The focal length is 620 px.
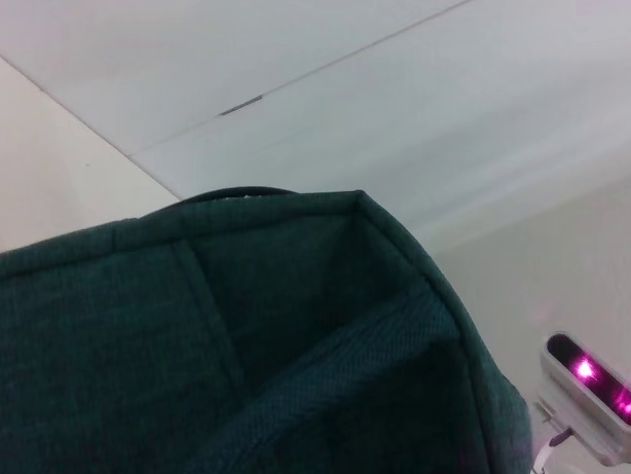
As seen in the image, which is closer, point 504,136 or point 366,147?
point 366,147

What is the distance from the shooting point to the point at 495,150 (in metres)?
0.97

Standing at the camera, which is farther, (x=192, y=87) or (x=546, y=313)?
(x=546, y=313)

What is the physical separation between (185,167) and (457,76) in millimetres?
310

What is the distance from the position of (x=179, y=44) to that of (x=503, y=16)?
316 millimetres

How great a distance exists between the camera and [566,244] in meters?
1.55

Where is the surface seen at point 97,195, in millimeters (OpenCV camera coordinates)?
(-173, -33, 496)

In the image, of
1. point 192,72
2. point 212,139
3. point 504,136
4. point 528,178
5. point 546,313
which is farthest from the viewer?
point 546,313

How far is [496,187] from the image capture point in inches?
46.21

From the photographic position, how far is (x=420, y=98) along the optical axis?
0.70 metres

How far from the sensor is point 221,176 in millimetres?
705

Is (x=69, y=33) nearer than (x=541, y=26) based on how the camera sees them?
Yes

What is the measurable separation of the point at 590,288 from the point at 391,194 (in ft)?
2.58

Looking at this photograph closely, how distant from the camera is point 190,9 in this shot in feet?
1.45

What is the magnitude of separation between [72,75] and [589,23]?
532mm

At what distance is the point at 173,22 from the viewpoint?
1.467ft

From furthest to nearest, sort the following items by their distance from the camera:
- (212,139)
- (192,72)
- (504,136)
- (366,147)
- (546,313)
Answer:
(546,313) → (504,136) → (366,147) → (212,139) → (192,72)

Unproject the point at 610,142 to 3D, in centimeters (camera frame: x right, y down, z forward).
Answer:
(53.8, -17.3, 116.1)

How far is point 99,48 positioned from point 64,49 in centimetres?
2.3

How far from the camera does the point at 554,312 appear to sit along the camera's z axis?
5.023ft

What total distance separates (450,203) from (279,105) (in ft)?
2.06

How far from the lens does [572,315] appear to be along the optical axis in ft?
5.00

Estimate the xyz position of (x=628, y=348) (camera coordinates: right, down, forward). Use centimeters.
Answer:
(73.5, 26.2, 149.7)
